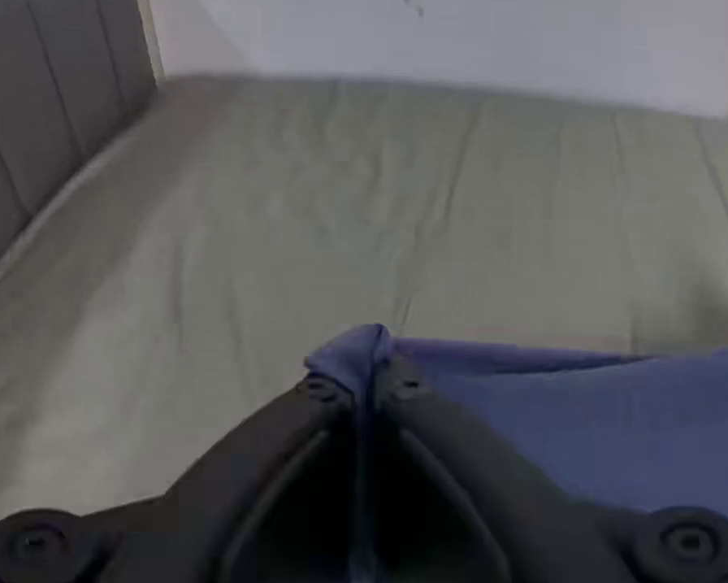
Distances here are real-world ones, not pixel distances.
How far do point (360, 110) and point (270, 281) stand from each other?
1.375ft

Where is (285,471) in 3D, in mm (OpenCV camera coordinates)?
(-13, 32, 79)

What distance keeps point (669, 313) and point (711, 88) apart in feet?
2.210

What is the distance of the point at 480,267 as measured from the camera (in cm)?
57.4

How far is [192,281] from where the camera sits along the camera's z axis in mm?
556

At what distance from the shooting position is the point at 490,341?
0.509m

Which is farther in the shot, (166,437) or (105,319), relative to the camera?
(105,319)

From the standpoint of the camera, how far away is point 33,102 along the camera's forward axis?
55.7 cm

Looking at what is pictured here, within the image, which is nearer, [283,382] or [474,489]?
[474,489]

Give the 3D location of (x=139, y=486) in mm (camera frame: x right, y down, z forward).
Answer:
(-211, 201, 400)

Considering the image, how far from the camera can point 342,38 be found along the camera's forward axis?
83.5 centimetres

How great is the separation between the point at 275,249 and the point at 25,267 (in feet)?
1.224

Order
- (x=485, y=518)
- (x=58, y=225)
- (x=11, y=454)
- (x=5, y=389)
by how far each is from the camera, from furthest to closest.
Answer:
(x=58, y=225), (x=5, y=389), (x=11, y=454), (x=485, y=518)

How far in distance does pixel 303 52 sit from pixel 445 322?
671 mm

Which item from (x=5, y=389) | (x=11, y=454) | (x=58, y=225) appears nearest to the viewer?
(x=11, y=454)

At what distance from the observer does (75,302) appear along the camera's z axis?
527 millimetres

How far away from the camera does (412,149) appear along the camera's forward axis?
0.729 meters

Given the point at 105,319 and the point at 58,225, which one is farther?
the point at 58,225

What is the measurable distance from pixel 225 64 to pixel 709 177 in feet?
3.407

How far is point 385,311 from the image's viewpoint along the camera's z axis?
53.4cm

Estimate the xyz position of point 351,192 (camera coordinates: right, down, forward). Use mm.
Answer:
(-18, -144, 661)

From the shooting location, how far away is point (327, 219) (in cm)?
62.6

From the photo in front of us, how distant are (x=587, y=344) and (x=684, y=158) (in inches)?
20.36
